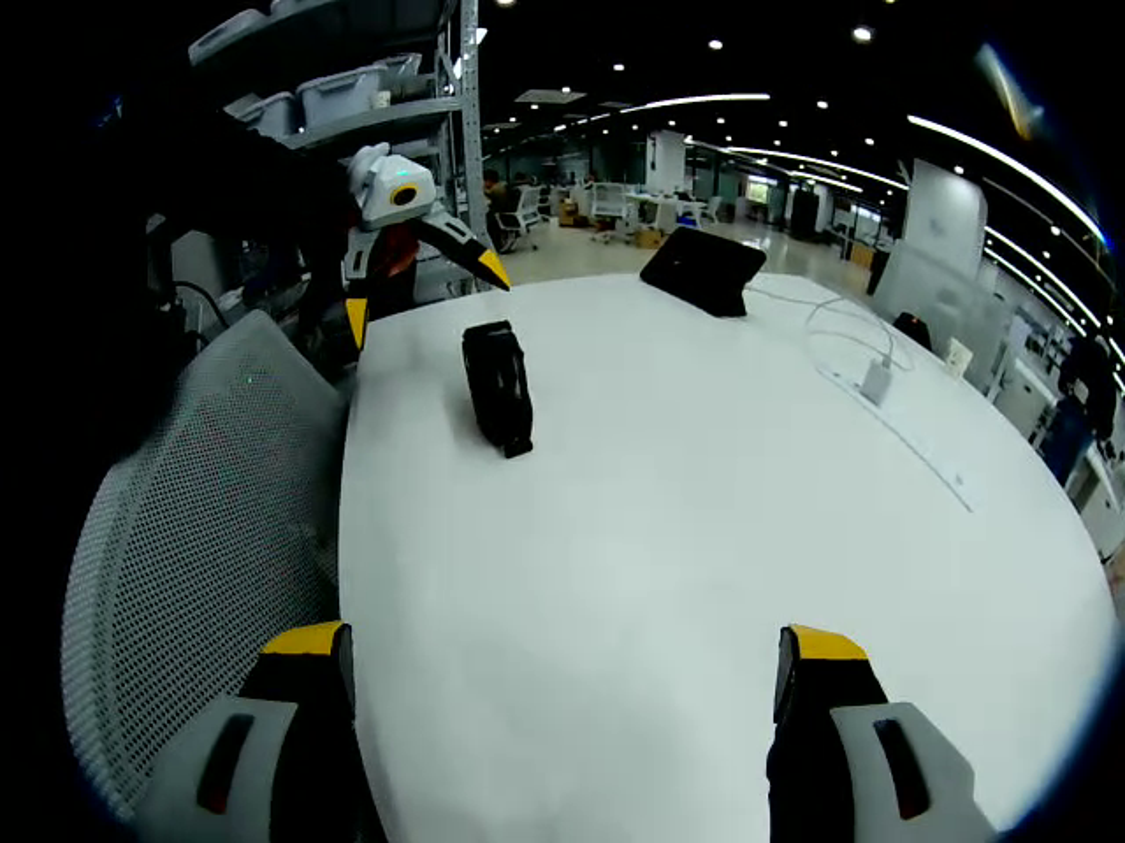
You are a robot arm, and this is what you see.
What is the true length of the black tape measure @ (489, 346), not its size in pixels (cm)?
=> 11.2
